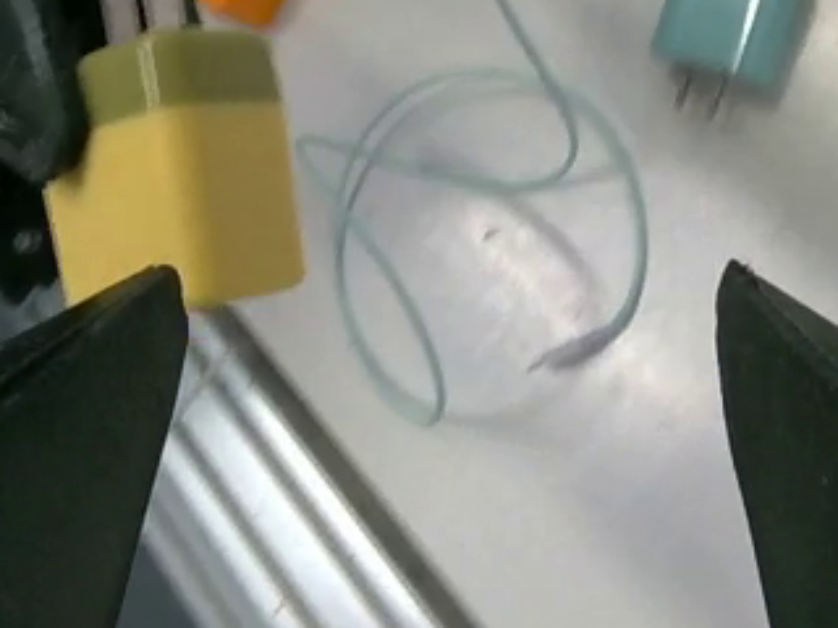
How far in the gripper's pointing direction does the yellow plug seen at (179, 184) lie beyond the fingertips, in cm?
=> 1.8
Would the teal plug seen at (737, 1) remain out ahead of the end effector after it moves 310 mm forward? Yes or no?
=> No
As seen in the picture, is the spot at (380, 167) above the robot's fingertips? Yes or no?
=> Yes
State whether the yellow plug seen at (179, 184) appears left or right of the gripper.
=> left
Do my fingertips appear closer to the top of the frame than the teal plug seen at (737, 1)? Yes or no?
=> No
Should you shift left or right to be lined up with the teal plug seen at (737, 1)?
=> right
